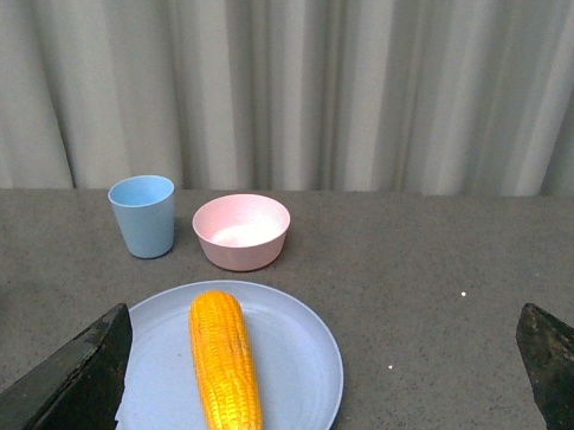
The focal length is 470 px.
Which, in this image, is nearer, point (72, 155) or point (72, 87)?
point (72, 87)

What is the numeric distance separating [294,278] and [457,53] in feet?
1.241

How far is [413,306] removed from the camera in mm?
511

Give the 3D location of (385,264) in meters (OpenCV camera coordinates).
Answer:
(0.118, 0.060, 0.574)

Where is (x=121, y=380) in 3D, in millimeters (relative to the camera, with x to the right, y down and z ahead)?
(-33, 33, 93)

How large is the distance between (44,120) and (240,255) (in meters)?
0.384

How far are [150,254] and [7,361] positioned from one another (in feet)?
0.625

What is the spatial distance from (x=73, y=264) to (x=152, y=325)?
0.176 meters

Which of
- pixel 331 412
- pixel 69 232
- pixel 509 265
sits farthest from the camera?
pixel 69 232

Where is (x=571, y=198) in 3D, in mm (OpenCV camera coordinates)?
(433, -25, 723)

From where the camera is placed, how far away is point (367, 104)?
678 millimetres

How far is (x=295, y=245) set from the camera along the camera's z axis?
61.0cm

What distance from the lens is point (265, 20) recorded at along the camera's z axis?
2.104ft

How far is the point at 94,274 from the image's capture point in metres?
0.555

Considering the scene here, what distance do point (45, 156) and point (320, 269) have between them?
0.461 metres

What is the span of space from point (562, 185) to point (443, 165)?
202 millimetres

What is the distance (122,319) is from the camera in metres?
0.093

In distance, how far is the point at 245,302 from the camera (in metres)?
0.488

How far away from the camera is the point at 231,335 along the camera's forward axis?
40.9 cm

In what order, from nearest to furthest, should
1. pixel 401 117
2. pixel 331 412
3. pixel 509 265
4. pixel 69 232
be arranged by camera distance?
1. pixel 331 412
2. pixel 509 265
3. pixel 69 232
4. pixel 401 117

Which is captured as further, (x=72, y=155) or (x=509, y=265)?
(x=72, y=155)

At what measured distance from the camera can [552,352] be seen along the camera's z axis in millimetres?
89

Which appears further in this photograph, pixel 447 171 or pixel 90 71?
pixel 447 171
